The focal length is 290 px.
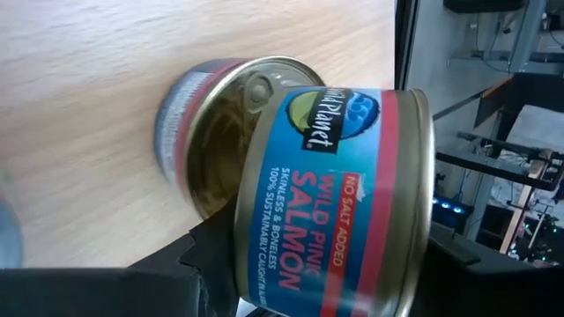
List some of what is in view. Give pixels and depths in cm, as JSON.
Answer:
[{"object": "salmon tin", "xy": [339, 190], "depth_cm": 7.2}]

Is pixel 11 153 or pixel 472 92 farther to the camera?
pixel 472 92

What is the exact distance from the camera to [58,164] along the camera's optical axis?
11.1 cm

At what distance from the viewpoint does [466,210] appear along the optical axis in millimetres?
2706

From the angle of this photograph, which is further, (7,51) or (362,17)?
(362,17)

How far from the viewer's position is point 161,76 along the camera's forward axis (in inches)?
4.95

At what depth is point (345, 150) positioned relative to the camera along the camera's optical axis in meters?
0.076

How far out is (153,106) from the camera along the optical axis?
128 mm

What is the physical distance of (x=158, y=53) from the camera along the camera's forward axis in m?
0.122

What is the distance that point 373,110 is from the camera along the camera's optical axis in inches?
3.18

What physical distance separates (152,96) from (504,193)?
3.374 metres

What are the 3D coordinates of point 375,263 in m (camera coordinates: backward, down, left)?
(-0.069, 0.025, -0.022)

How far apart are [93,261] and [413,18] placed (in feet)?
1.182

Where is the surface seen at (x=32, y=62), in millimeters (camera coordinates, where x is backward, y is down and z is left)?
(-97, -34, 87)

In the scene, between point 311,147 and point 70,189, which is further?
point 70,189

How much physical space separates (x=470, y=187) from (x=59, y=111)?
3467mm

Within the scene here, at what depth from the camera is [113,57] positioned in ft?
0.366

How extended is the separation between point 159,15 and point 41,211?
0.092 m
